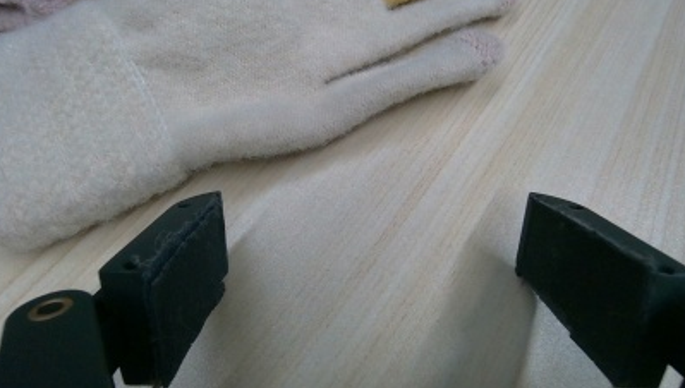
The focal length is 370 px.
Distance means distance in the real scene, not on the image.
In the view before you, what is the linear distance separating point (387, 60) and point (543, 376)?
109mm

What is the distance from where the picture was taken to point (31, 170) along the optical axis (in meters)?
0.11

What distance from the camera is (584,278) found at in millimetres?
71

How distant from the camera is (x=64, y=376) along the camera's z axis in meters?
0.04

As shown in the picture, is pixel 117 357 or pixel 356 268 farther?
pixel 356 268

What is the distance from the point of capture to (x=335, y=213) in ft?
0.36

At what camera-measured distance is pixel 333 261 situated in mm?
102

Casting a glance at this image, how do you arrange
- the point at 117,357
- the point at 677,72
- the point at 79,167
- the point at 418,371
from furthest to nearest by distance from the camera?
the point at 677,72 > the point at 79,167 > the point at 418,371 > the point at 117,357

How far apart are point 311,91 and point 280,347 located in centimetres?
8.2

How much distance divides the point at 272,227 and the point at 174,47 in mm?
72

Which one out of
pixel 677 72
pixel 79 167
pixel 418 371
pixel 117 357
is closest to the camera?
pixel 117 357

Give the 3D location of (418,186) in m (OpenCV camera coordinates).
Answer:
(0.023, -0.002, 0.114)

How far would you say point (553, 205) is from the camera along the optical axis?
7.9 centimetres

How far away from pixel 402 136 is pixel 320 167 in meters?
0.03

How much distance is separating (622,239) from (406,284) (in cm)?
5.0

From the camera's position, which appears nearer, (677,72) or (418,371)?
(418,371)

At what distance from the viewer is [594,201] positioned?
0.369ft

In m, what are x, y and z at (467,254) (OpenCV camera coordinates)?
(0.035, 0.017, 0.104)

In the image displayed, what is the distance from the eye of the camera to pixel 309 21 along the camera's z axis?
0.13 metres

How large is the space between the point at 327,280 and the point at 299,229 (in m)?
0.02

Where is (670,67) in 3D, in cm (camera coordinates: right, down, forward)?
(12.3, -4.7, 13.9)

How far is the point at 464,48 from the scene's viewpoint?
0.423ft

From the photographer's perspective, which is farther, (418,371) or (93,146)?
(93,146)
